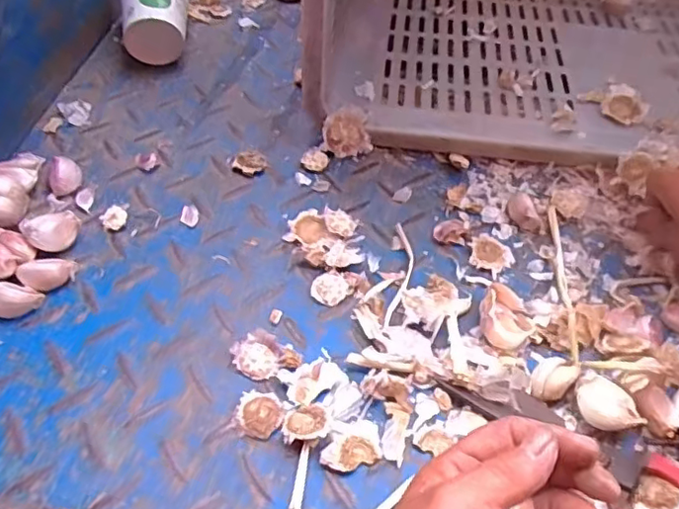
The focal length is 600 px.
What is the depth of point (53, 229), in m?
0.390
